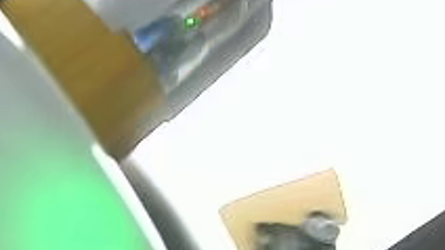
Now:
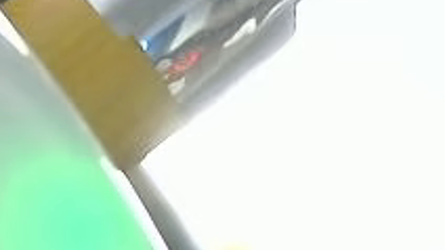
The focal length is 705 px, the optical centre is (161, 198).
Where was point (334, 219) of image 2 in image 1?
[377, 149]
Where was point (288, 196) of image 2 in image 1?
[328, 129]
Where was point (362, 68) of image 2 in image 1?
out of view
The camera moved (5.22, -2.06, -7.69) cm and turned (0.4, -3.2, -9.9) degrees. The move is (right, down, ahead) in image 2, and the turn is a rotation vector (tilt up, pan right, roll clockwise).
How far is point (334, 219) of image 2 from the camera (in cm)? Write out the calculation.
Same point in image 1: (377, 149)
Lens distortion: small
Corrected for the turn = (377, 149) rotated by (-0.4, 3.2, 9.9) degrees = (426, 195)
Parallax in x = 426 - 334 = 92 px
Pixels from centre = 426 - 161 = 265 px
Depth = (focal length * move right - pixels from centre * move ahead) / parallax = (705 * 5.22 - 265 * (-7.69)) / 92 = (3680.1 - (-2037.85)) / 92 = 5717.95 / 92 = 62.2 cm
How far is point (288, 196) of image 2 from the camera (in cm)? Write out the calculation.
Same point in image 1: (328, 129)
Lens distortion: small
Corrected for the turn = (328, 129) rotated by (-0.4, 3.2, 9.9) degrees = (379, 167)
Parallax in x = 379 - 288 = 91 px
Pixels from centre = 379 - 161 = 218 px
Depth = (focal length * move right - pixels from centre * move ahead) / parallax = (705 * 5.22 - 218 * (-7.69)) / 91 = (3680.1 - (-1676.42)) / 91 = 5356.52 / 91 = 58.9 cm
